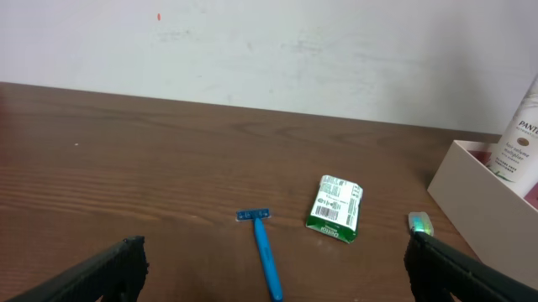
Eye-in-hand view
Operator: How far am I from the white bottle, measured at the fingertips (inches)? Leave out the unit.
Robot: 14
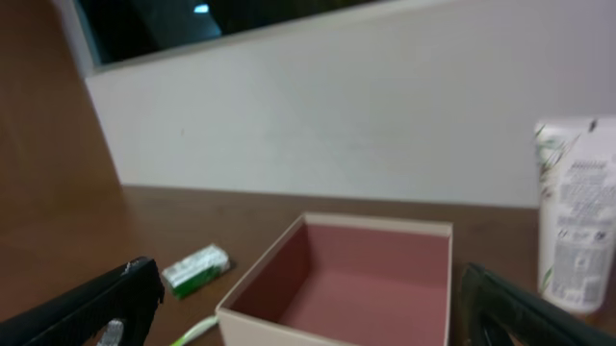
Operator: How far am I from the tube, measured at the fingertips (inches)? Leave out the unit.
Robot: 12
